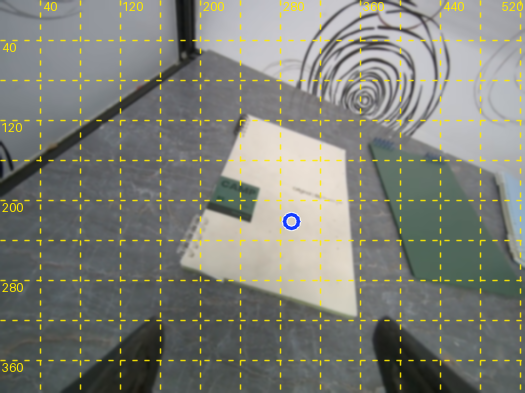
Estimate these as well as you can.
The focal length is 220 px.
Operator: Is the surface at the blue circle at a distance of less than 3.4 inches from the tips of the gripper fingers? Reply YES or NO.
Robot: NO
